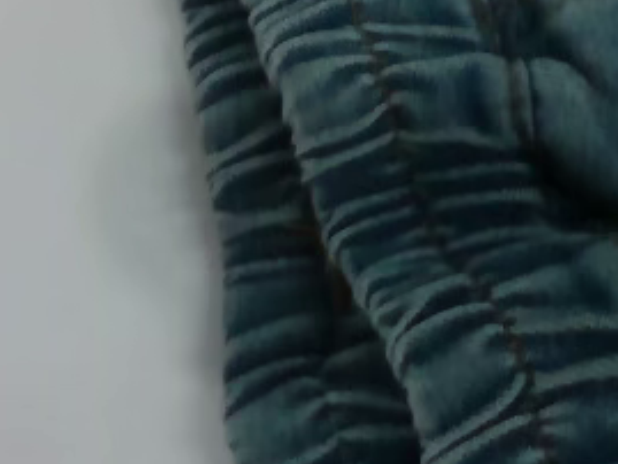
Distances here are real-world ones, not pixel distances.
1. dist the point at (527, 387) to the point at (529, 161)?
3.7 cm.
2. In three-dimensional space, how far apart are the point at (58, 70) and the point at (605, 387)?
10.5 cm.
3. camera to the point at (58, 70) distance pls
23.6 cm.
